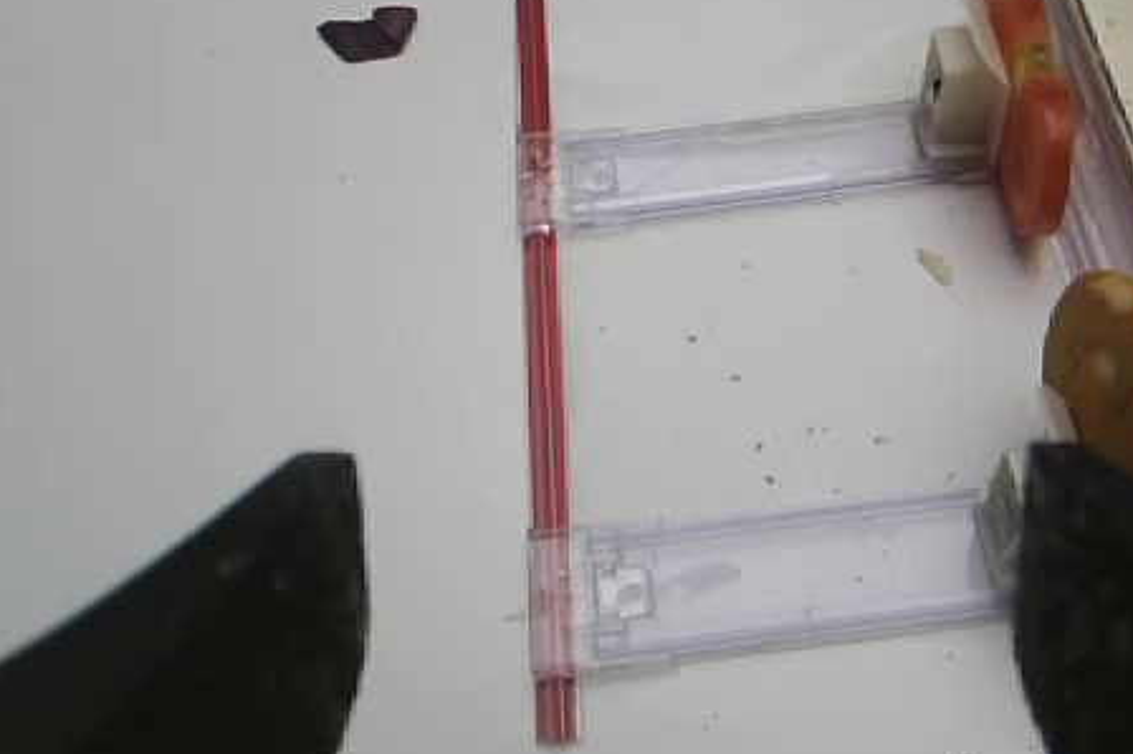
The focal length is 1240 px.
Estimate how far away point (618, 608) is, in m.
0.331
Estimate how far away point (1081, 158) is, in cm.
39.4
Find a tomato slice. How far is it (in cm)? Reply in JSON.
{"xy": [1038, 142], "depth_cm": 34.6}
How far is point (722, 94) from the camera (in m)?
0.427
